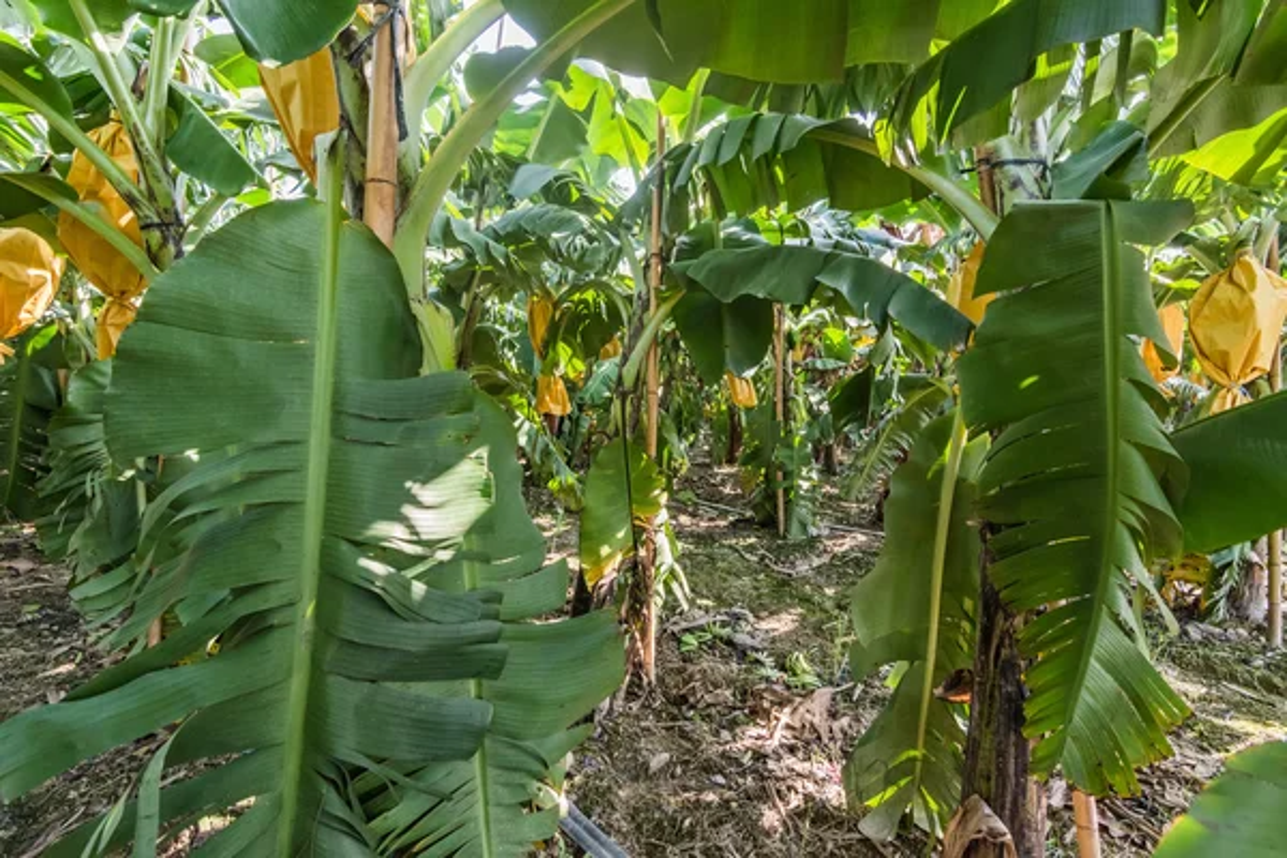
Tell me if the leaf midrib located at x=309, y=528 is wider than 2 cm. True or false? true
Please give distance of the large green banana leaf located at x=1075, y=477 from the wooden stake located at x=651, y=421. roughly 223 cm
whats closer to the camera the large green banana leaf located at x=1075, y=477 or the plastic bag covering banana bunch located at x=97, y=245 the large green banana leaf
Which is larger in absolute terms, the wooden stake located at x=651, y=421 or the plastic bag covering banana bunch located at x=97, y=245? the wooden stake
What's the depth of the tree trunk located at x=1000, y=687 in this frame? roughly 205 cm
